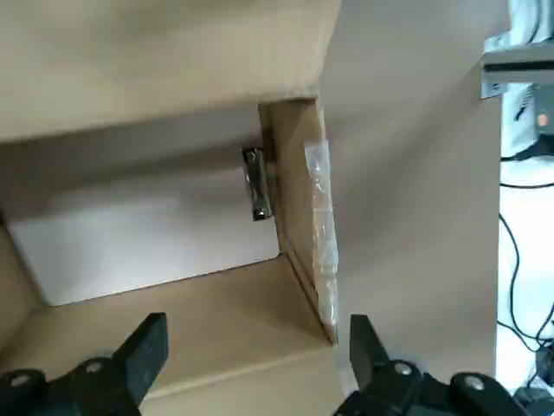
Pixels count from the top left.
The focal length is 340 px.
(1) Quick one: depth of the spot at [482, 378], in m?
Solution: 0.091 meters
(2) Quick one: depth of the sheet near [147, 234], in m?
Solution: 0.438 meters
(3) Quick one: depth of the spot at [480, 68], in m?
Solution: 0.455 meters
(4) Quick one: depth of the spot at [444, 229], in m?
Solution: 0.541 meters
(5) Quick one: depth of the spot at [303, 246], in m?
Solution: 0.343 meters
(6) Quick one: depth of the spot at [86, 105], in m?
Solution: 0.212 meters
